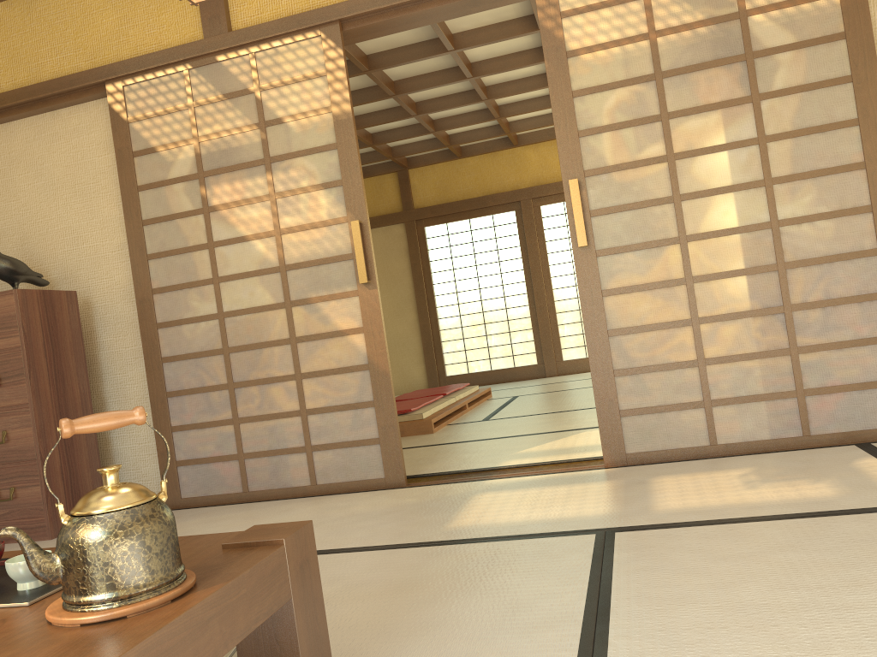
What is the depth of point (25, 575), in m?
1.307
